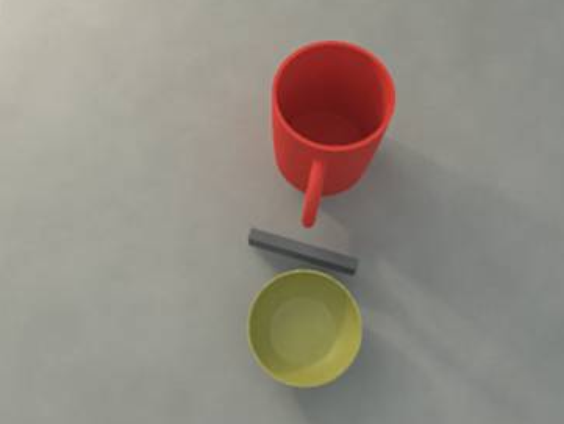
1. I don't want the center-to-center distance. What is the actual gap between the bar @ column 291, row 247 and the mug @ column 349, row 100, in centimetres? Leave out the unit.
1.5
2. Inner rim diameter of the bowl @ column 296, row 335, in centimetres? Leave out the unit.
7.9
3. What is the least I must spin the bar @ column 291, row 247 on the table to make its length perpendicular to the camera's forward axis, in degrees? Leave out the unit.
17
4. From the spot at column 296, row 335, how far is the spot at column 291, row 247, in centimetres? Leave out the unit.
6.5
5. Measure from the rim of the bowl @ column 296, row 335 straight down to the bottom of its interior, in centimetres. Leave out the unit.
2.4
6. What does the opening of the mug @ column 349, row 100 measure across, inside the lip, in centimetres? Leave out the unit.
7.9
